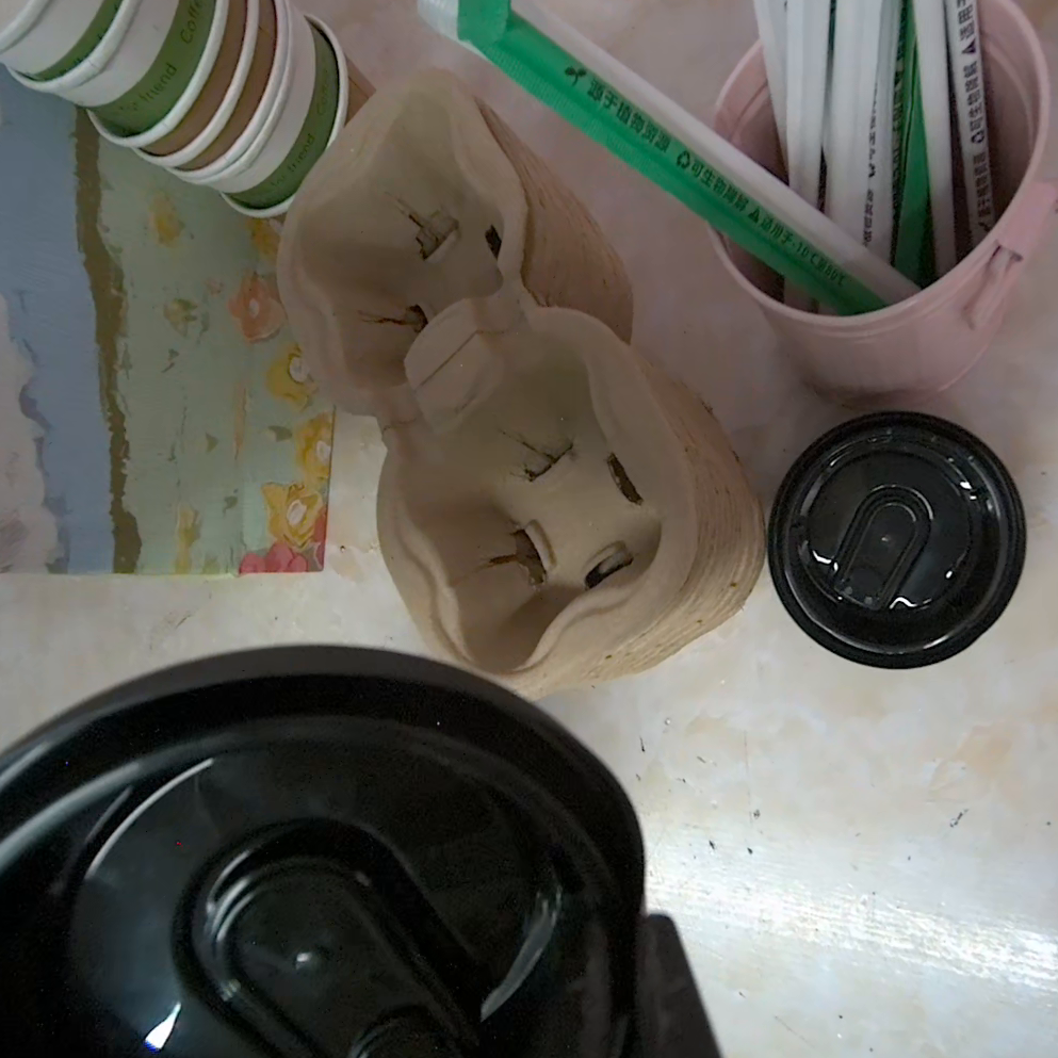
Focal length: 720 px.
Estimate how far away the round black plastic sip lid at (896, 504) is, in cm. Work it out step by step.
Real size ≈ 8.9 cm
Edge pixels: (896, 412), (896, 667)
Size in the image = 667 - 412 = 255 px
Distance from the camera = focal length × real size / size in the image = 720 × 8.9 / 255 = 25.1 cm
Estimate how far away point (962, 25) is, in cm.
19.0
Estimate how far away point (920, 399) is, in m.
0.292
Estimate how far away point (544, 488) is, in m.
0.273
